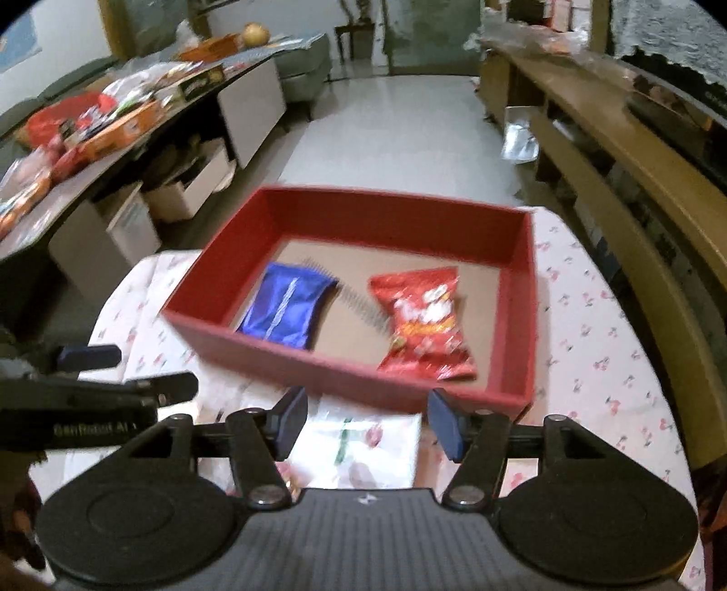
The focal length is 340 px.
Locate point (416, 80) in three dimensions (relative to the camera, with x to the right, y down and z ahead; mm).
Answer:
(338, -1579, 1859)

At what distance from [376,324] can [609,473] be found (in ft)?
0.848

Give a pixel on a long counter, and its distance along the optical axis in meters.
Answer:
(113, 164), 0.433 meters

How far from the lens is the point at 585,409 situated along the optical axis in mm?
233

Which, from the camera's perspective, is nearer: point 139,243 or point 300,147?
point 139,243

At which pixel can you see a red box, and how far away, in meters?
(282, 350), 0.217 meters

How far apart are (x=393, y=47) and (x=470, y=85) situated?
732 mm

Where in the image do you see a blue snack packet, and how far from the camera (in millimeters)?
(286, 309), 308 millimeters

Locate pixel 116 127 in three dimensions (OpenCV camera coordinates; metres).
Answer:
(-0.472, -0.356, 0.434)

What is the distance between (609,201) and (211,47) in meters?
1.758

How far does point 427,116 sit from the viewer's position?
1374mm

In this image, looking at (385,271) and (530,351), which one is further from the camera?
(385,271)

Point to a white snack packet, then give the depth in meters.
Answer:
(364, 448), 0.205 meters

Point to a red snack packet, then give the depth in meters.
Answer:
[424, 322], 0.272 meters

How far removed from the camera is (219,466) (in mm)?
231

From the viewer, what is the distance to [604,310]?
288 millimetres

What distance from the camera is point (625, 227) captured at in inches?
12.66

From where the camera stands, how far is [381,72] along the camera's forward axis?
208.5cm

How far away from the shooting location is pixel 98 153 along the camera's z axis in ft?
1.522

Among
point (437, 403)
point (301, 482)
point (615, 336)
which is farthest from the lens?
point (615, 336)

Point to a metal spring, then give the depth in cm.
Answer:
(358, 305), 32.2 cm

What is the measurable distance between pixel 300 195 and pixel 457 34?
2466 mm

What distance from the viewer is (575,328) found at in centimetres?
28.0
